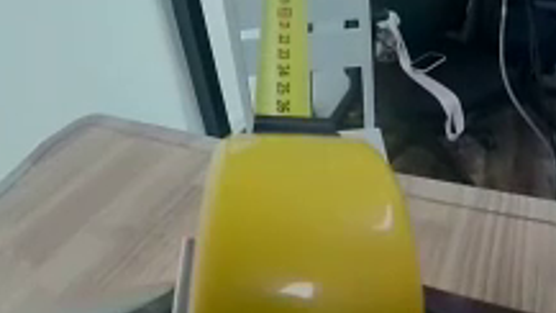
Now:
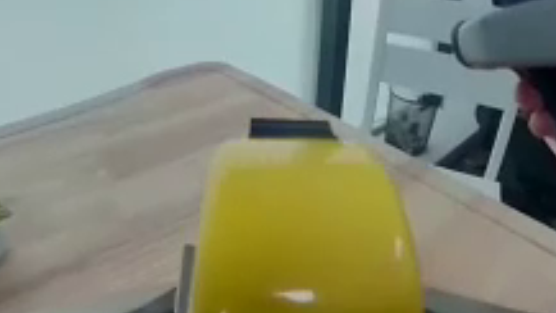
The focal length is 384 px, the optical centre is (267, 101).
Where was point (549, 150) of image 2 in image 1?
[416, 83]
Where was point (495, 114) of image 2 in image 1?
[357, 71]
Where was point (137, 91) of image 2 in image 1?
[26, 171]
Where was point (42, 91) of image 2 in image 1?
out of view
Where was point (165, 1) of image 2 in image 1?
[23, 65]
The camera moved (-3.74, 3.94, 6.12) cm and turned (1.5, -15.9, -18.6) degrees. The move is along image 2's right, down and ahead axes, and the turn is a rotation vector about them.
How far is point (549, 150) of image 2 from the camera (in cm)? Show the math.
Match in image 1: (416, 83)
Lens distortion: too large to triangulate
Estimated depth: about 100.1 cm
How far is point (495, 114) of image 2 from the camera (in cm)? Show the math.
Match in image 1: (357, 71)
Lens distortion: too large to triangulate
Estimated depth: about 110.4 cm
